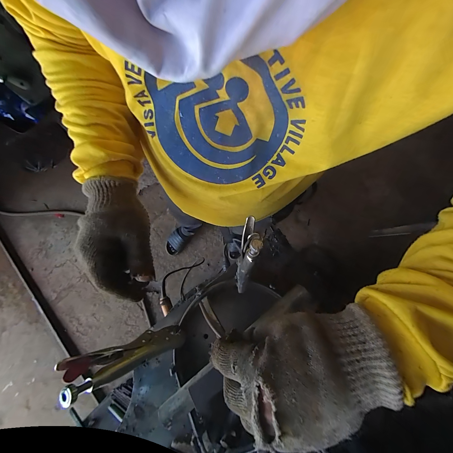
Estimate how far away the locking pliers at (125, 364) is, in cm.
27.0
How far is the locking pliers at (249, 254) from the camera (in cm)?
28.5
